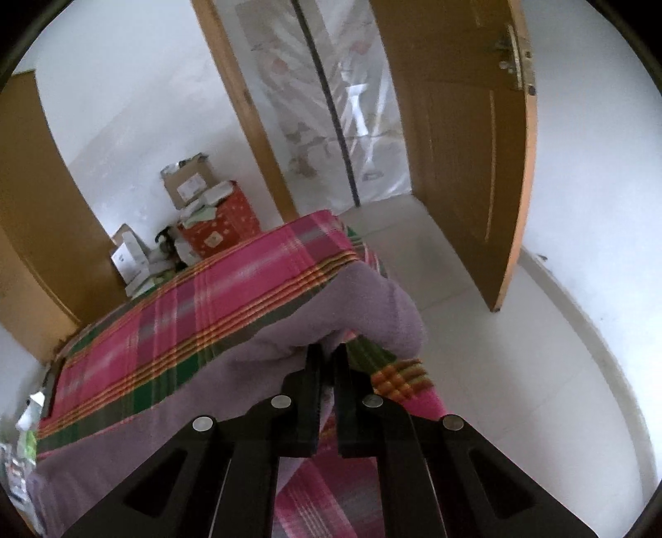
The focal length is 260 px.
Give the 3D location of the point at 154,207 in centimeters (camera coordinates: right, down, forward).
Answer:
(-89.0, -38.7, 103.1)

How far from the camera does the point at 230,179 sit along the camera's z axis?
106.4cm

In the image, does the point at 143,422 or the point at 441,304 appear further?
the point at 441,304

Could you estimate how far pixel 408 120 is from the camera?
1.174 meters

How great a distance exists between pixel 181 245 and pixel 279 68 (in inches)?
41.59

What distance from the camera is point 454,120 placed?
723 millimetres

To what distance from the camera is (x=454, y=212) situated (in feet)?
3.465

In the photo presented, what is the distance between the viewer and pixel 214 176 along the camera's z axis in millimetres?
1029

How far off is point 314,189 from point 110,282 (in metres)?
1.318

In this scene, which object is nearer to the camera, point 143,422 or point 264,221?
point 143,422

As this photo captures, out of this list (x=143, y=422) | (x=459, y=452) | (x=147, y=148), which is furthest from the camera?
(x=147, y=148)

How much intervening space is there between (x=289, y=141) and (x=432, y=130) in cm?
76.9

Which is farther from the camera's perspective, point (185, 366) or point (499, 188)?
point (499, 188)

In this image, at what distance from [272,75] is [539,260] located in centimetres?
158.6

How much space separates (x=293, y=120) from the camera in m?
1.189

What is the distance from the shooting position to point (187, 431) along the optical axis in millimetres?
60

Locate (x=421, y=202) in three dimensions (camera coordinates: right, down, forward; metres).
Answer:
(0.585, -0.523, 1.508)

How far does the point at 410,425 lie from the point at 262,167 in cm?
121.0

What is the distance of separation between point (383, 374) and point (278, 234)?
0.821 feet

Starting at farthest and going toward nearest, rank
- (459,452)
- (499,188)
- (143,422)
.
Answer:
(499,188) > (143,422) > (459,452)

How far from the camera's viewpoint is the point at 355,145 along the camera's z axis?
1.369 meters

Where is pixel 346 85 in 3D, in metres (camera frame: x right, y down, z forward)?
(0.089, -1.100, 1.100)

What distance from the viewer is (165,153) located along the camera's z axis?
88.3 cm
